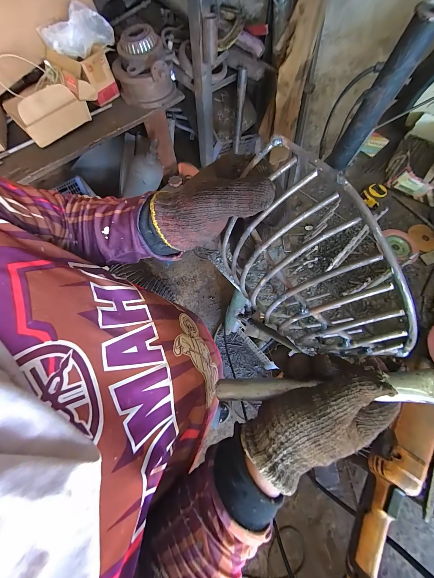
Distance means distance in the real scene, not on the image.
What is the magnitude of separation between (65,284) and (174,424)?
7.59 inches

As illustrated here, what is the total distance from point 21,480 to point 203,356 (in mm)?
240

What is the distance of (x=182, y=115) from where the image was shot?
1.27 m

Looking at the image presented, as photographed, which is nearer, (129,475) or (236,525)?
(129,475)

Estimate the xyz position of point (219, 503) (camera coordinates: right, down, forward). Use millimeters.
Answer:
(2, 197, 227)

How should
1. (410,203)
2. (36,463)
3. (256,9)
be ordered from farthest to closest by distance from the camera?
(256,9), (410,203), (36,463)

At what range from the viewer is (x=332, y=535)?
107.7 centimetres

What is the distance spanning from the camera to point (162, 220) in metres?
0.24

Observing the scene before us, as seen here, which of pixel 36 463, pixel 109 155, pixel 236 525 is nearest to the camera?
pixel 36 463

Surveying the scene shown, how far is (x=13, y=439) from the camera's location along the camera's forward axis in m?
0.12

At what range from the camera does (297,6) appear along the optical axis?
0.65 metres

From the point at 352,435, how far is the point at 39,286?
0.914 feet

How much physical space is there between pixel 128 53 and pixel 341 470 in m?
1.88

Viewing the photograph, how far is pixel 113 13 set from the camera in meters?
1.05

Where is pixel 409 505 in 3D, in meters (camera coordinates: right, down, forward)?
(0.814, 0.911, 1.047)

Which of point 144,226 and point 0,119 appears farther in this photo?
point 0,119

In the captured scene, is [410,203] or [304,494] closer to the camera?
[410,203]

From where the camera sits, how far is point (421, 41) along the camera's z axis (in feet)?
1.12

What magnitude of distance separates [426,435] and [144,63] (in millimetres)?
1225

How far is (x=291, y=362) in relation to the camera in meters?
0.25

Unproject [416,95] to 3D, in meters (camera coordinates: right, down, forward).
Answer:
(0.488, -0.477, 0.542)

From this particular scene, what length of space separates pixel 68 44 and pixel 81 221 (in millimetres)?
1014

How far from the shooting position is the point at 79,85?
734 mm
